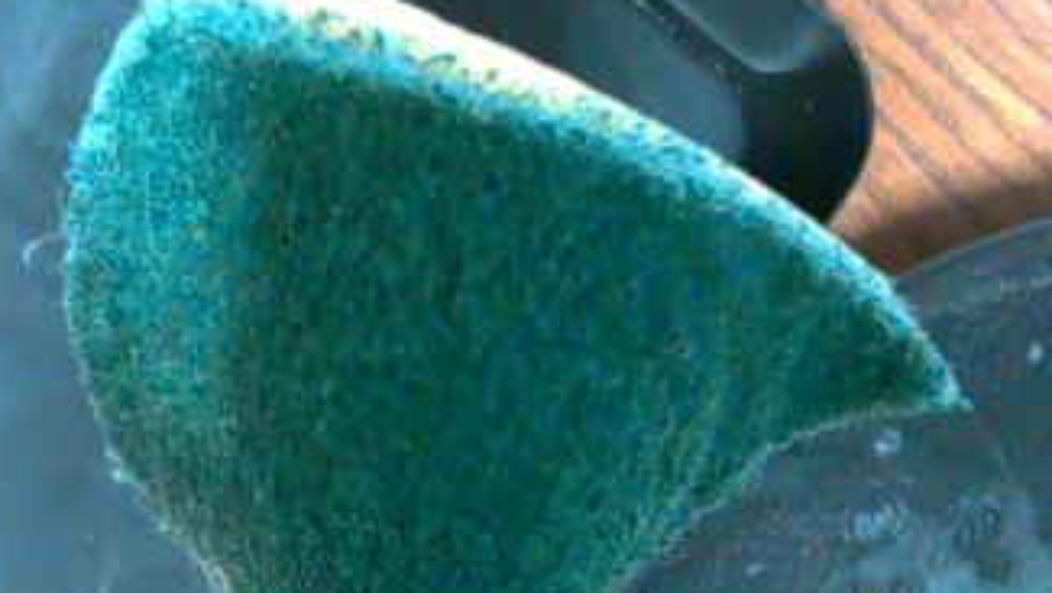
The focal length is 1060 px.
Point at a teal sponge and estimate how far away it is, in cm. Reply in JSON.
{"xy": [461, 325], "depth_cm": 6.9}
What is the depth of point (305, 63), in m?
0.068
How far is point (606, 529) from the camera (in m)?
0.072
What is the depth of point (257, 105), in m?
0.068
